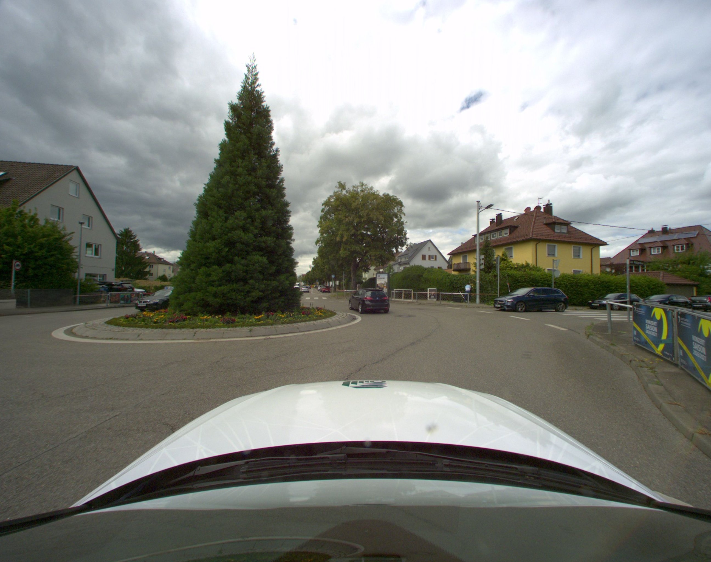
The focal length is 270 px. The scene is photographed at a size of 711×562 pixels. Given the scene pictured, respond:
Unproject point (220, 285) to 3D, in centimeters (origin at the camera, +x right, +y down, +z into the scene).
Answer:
(-561, 25, 1068)

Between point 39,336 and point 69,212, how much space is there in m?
25.3

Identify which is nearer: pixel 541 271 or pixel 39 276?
pixel 39 276

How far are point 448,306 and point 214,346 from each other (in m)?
16.7

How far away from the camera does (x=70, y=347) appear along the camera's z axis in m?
6.67

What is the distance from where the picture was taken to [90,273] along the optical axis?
2736 cm

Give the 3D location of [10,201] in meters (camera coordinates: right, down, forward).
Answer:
(-27.75, -6.09, 21.11)

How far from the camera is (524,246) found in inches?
1201

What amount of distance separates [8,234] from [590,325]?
32.1 metres

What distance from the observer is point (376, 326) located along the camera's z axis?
10346mm

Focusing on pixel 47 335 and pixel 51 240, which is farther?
pixel 51 240

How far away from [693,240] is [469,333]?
5558 centimetres

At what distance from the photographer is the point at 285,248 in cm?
1268

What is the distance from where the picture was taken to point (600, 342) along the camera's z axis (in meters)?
6.70

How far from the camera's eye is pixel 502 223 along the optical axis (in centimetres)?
3905

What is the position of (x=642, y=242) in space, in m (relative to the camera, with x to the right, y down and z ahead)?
(48.08, -6.12, 45.30)

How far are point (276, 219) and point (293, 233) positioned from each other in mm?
1204

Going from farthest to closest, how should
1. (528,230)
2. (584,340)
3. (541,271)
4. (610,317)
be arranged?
(528,230), (541,271), (610,317), (584,340)

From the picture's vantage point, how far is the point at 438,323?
11.0 meters

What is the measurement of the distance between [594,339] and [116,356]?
11636 mm

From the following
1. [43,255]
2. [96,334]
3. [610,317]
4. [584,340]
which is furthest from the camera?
[43,255]

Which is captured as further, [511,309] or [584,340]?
[511,309]

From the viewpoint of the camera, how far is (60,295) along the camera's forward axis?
683 inches
